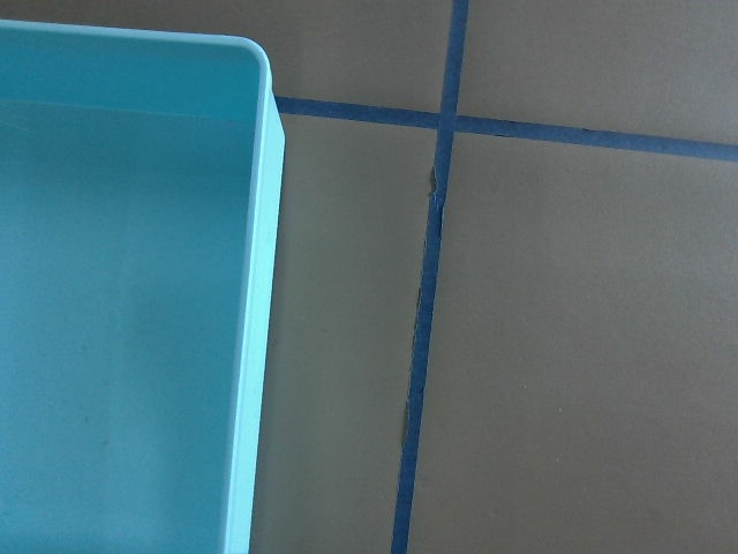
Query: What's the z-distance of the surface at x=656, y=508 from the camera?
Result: about 34.1 cm
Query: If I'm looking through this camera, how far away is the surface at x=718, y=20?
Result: about 33.8 cm
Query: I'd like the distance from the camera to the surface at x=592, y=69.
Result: about 33.9 cm
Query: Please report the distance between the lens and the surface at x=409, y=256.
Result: about 34.0 cm
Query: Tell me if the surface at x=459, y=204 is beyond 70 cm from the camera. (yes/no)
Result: no
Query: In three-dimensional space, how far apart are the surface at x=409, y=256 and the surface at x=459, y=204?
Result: about 4.6 cm
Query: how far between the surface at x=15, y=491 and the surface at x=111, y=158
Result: about 22.1 cm
